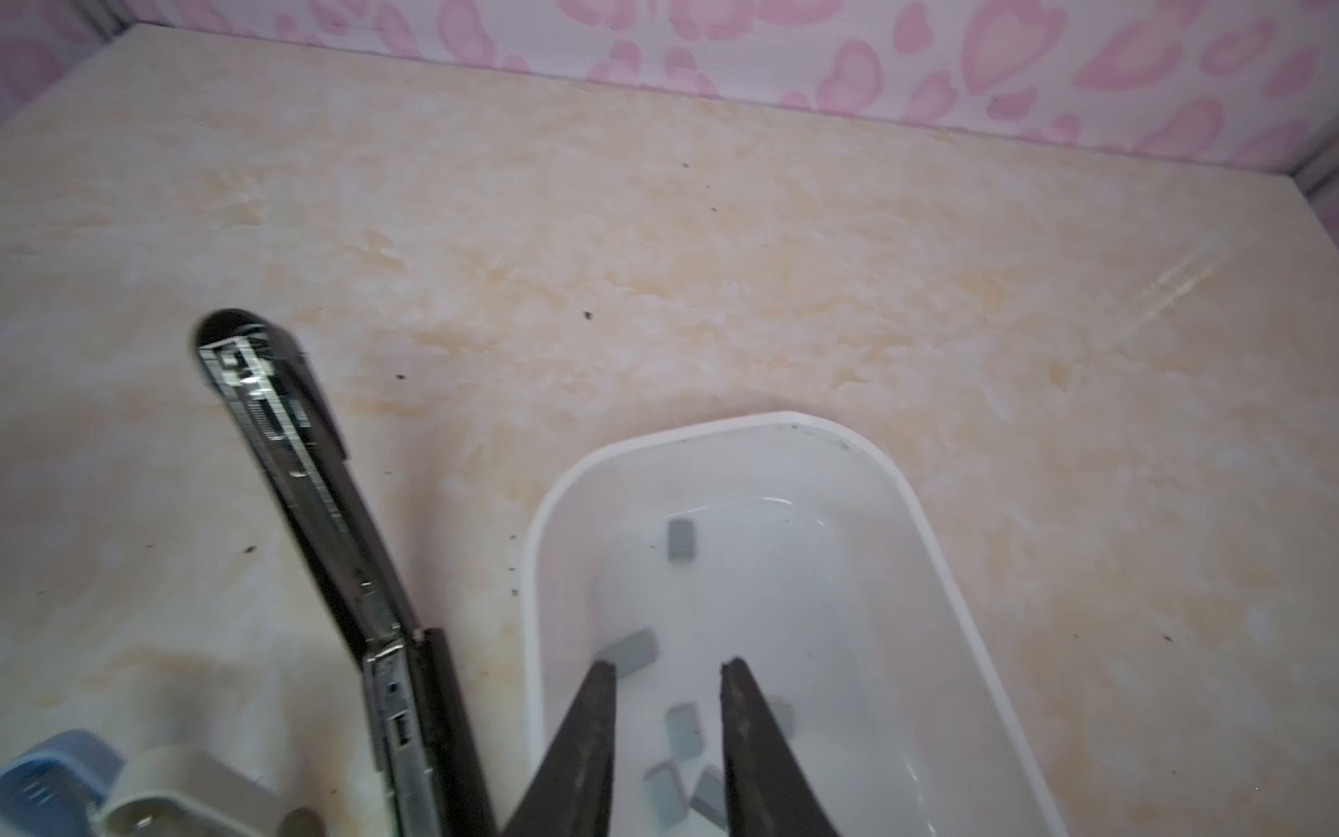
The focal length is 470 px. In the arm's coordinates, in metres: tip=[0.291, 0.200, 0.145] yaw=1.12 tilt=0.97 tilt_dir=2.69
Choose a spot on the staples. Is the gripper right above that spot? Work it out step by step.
Staples: at (684, 727)
Going straight down, the gripper lands at: (664, 690)
Offset right in the image ~ 0.009 m
Offset up in the image ~ -0.014 m
Image right, in the arm's axes = (cos(yaw), sin(yaw)) = (cos(1.12), sin(1.12)) = (0.436, 0.900)
Image up, in the arm's axes = (-sin(yaw), cos(yaw)) = (-0.900, 0.436)
Move = offset right * image right + offset up * image up = 0.009 * (0.436, 0.900) + (-0.014) * (-0.900, 0.436) = (0.017, 0.002) m
New position = tip + move = (0.291, 0.200) + (0.017, 0.002) = (0.308, 0.202) m
Distance to move = sqrt(0.017**2 + 0.002**2) = 0.017 m
Lined up (within 0.02 m)? 0.017 < 0.02, so yes
